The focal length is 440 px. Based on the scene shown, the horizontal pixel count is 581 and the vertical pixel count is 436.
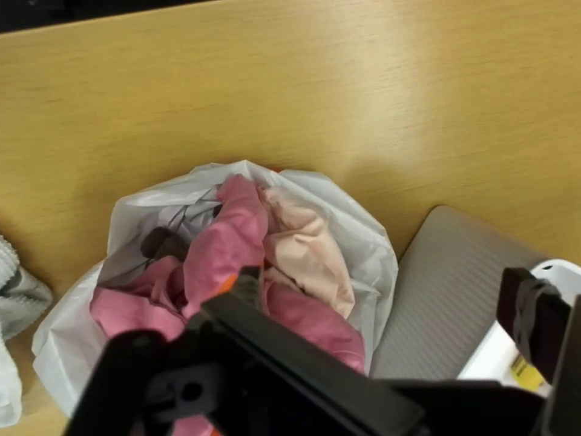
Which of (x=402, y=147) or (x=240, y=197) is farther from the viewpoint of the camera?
(x=402, y=147)

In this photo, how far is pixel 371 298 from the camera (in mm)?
422

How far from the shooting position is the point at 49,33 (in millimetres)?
344

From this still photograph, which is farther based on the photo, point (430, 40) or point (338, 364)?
point (430, 40)

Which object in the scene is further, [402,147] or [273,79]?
[402,147]

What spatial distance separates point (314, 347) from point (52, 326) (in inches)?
12.50

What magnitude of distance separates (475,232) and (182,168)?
0.278m

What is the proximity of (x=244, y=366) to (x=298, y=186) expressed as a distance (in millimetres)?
301

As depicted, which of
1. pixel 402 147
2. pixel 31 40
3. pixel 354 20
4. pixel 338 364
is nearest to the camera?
pixel 338 364

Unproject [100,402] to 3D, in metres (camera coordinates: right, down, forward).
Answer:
(-0.035, 0.034, 0.083)

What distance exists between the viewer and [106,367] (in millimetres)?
93

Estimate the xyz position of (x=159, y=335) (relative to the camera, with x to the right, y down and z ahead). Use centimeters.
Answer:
(-3.0, 2.7, 10.4)

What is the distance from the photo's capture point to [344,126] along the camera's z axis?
42.0 cm

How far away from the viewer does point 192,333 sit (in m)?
0.116

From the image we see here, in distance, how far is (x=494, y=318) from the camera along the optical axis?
1.145 ft

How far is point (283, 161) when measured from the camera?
0.421m

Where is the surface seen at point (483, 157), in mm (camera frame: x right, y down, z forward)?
(204, -64, 465)

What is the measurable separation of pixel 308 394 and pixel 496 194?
1.531ft

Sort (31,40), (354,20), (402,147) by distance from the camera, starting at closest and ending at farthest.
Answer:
(31,40) < (354,20) < (402,147)

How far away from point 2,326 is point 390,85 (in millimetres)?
413

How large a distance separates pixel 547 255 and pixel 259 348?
32.0 centimetres

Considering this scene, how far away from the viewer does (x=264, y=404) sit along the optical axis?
0.094m

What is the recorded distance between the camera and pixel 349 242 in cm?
41.2
